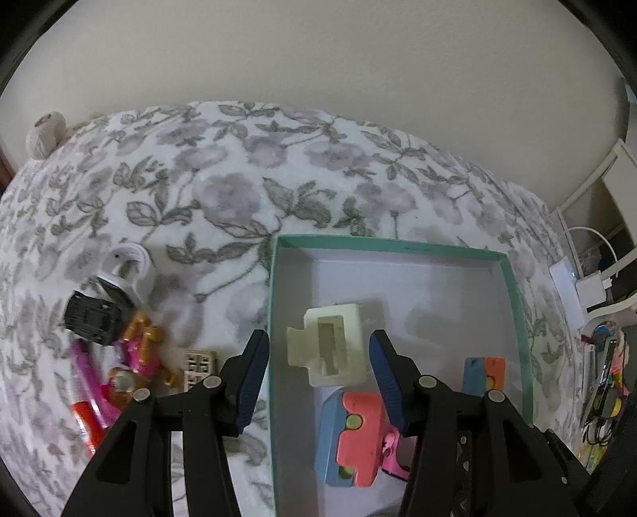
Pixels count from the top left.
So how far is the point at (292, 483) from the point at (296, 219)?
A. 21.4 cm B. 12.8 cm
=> A. 21.4 cm
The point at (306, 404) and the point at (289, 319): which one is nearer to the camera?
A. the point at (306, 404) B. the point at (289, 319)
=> A. the point at (306, 404)
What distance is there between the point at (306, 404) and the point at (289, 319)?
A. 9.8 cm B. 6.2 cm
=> B. 6.2 cm
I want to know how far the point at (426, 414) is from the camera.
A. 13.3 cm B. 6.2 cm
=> B. 6.2 cm
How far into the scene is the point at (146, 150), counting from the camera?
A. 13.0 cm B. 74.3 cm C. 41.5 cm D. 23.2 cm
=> D. 23.2 cm
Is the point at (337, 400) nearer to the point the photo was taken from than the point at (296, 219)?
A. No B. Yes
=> B. Yes
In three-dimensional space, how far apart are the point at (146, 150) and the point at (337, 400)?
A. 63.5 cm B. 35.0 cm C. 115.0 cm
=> B. 35.0 cm
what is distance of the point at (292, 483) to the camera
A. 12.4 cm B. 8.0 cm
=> A. 12.4 cm
